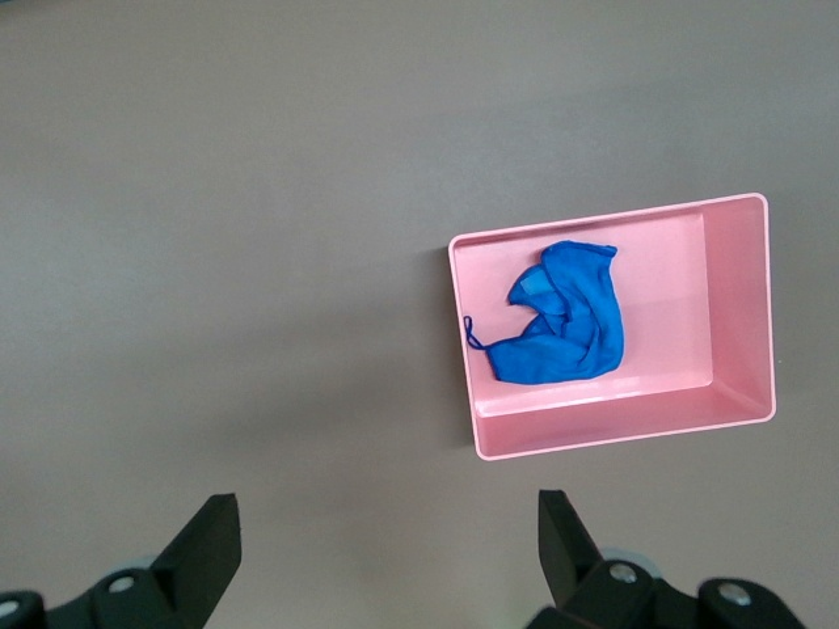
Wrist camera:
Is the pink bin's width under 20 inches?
Yep
